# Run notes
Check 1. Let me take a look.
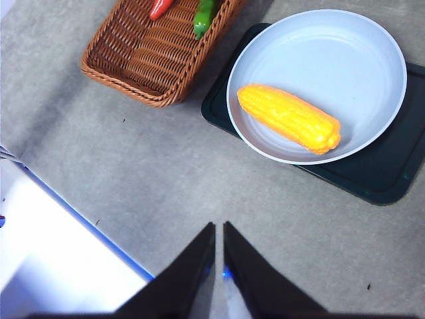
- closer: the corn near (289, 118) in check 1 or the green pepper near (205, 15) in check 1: The corn.
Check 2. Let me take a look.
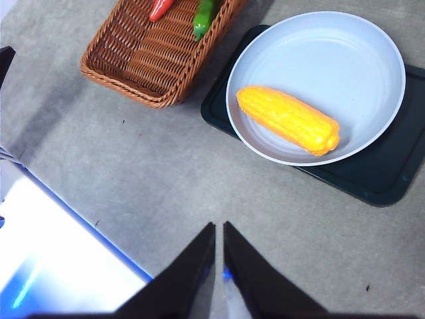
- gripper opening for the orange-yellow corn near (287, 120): 4 cm.
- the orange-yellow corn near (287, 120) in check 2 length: 13 cm.
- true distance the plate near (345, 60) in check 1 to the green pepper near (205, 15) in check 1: 20 cm.
